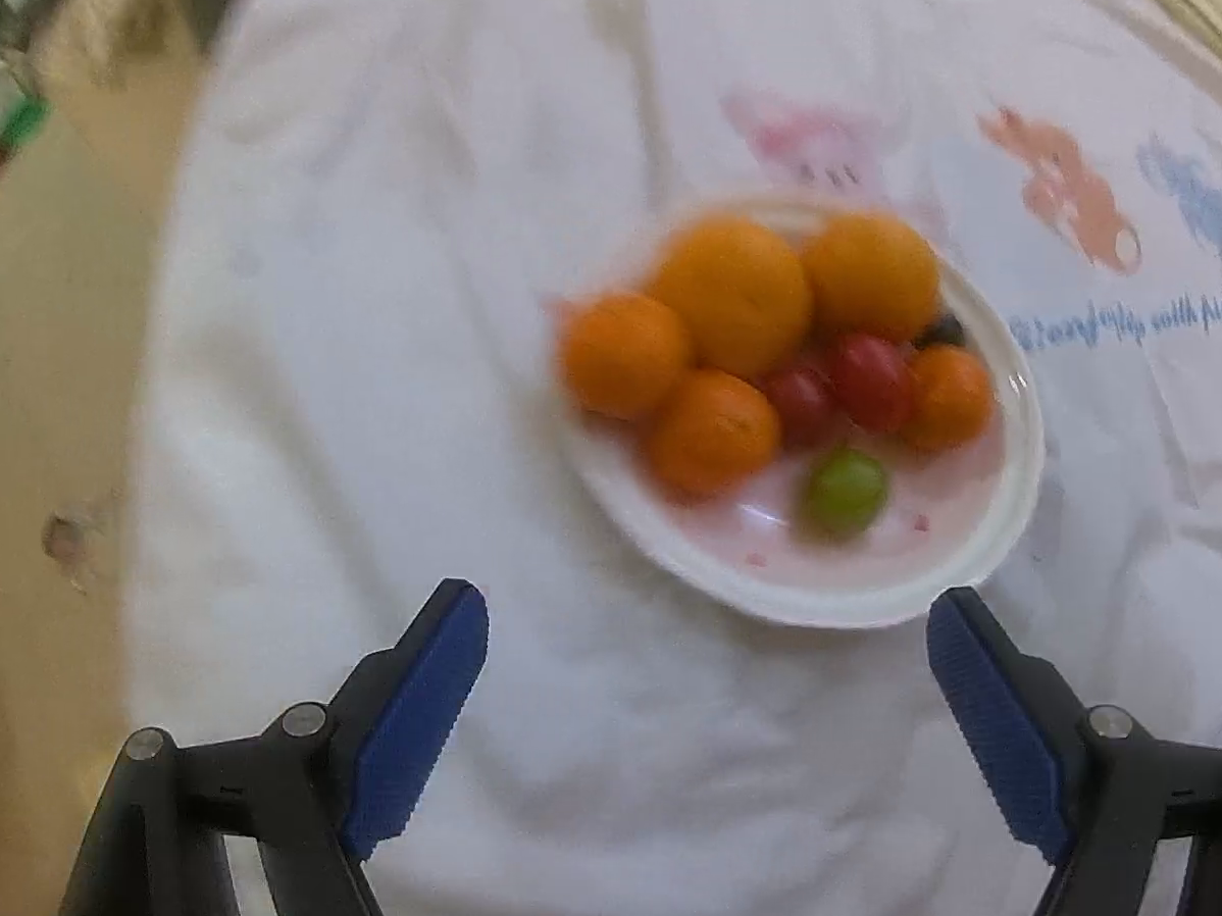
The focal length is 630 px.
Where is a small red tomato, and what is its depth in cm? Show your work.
Pixel: (868, 373)
Edge pixels: (859, 334), (883, 432)
Span in the image = sqrt((883 - 859)^2 + (432 - 334)^2) = 101 px
Physical span: about 3.9 cm
Depth = focal length * physical span / span in the image = 630 * 3.9 / 101 = 24.3 cm
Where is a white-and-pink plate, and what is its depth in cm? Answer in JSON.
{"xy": [959, 507], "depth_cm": 23.7}
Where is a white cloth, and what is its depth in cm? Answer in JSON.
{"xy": [489, 56], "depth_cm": 30.7}
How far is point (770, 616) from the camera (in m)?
0.189
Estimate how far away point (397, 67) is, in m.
0.290
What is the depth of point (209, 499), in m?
0.175
